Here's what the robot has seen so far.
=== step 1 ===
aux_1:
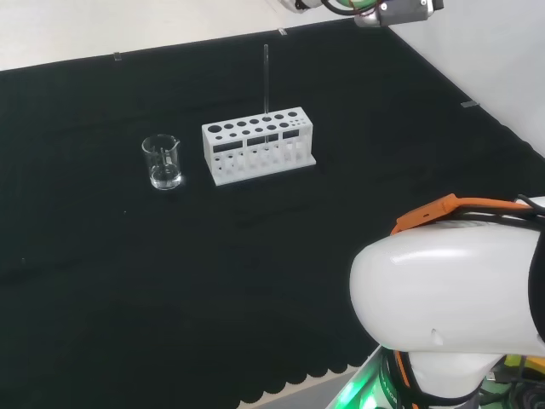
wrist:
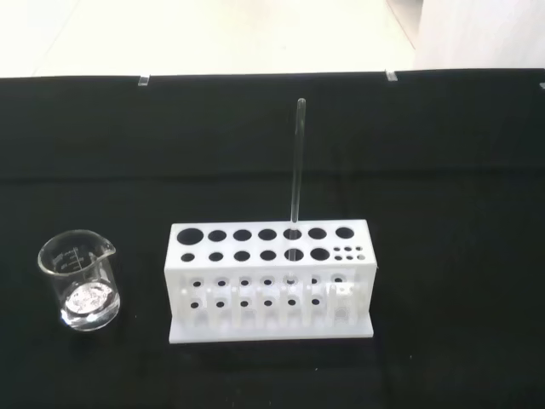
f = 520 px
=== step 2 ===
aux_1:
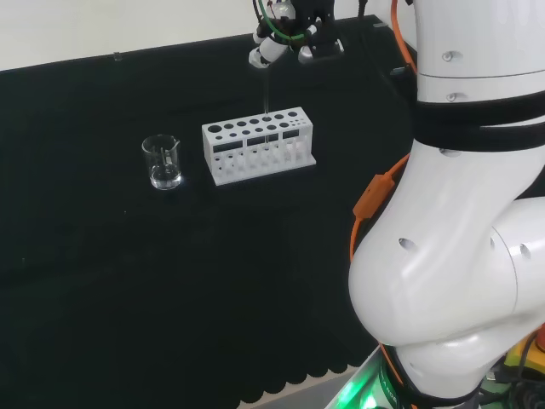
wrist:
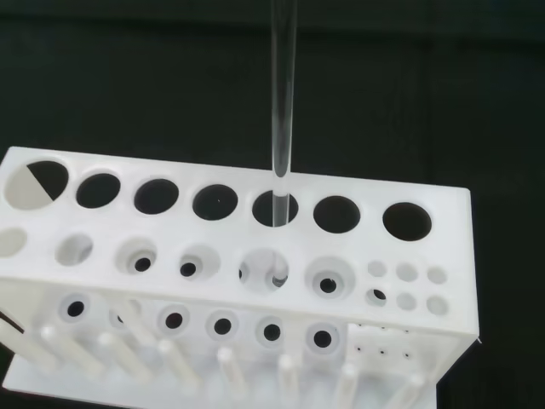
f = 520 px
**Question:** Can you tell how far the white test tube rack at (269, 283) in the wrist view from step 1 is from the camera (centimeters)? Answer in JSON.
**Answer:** {"answer_cm": 61.0}

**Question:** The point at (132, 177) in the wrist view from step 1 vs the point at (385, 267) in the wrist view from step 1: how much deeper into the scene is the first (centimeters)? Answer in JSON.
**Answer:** {"answer_cm": 13.8}

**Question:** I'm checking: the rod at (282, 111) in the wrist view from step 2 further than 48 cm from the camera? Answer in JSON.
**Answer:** {"answer": false}

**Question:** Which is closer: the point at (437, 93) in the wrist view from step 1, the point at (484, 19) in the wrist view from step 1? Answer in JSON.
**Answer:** {"answer": "point at (437, 93) in the wrist view from step 1"}

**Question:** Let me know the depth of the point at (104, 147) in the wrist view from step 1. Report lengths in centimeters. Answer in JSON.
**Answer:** {"answer_cm": 87.0}

